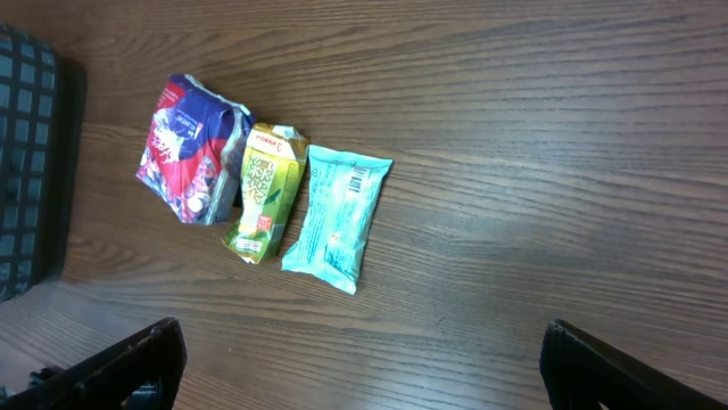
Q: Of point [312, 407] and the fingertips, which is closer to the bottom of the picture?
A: point [312, 407]
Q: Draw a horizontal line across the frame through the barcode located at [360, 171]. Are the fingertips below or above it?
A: below
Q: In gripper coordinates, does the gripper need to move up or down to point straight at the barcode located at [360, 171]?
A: down
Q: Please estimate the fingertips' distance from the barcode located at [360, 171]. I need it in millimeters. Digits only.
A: 263
